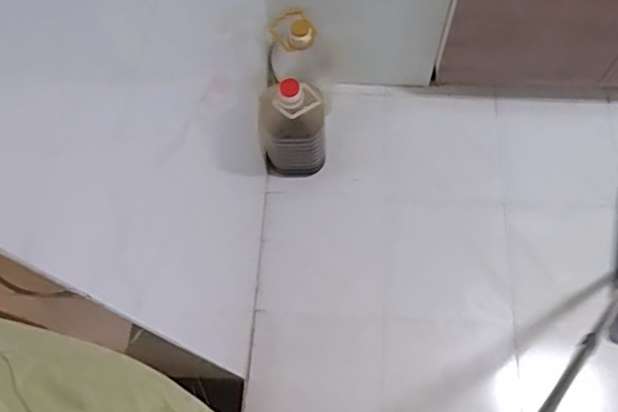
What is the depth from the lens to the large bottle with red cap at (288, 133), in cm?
132.5
